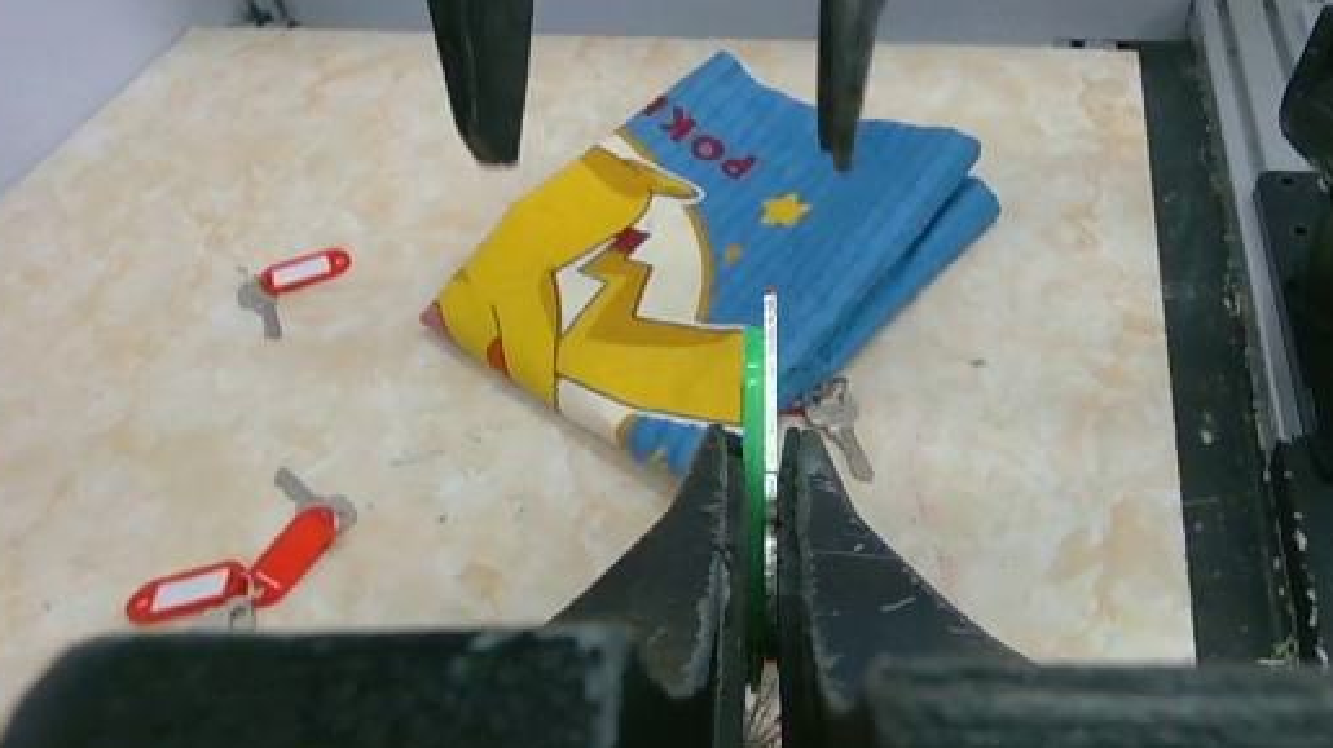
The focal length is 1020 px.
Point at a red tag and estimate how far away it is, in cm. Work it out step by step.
Position in the image: (190, 591)
Edge pixels: (124, 608), (250, 577)
Size in the image = √((250 − 124)² + (608 − 577)²) = 130 px
Physical size ≈ 5.3 cm
Depth = focal length × physical size ÷ size in the image = 1020 × 5.3 ÷ 130 = 41.6 cm
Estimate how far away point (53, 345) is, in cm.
53.5
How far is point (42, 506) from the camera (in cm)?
45.8
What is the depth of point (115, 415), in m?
0.494
